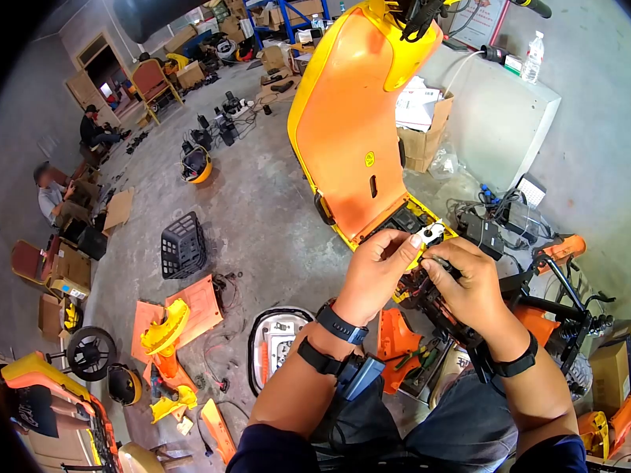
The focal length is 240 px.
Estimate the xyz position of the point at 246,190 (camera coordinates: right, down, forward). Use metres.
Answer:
(-0.368, -0.244, 1.244)

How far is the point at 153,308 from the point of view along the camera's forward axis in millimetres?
1027

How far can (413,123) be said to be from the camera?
88.6 centimetres

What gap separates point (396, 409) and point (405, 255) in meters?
0.70

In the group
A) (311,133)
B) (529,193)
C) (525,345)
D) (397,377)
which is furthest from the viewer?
(529,193)

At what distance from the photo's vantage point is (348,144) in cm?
49.3

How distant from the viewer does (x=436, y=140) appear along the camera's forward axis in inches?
37.95

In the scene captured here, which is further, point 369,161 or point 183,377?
point 183,377

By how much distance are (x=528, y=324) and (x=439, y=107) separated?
2.758 ft

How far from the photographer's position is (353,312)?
279mm

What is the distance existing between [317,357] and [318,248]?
740 millimetres

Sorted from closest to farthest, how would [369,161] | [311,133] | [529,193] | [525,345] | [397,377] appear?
[525,345]
[311,133]
[369,161]
[397,377]
[529,193]

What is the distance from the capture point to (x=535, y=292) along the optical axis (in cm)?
66.3

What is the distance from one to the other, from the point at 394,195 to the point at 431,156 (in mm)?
447

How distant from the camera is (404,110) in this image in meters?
0.91

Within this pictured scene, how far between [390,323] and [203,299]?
2.518 feet

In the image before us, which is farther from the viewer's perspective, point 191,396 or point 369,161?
point 191,396

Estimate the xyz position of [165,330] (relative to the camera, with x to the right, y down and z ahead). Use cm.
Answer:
(-68.2, 40.5, 87.6)

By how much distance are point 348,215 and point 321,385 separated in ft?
1.74

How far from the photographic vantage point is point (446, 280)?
259 mm

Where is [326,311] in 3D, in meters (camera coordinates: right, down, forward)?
(0.012, 0.094, 0.292)

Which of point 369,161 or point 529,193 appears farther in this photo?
point 529,193

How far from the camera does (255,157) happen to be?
1384 mm
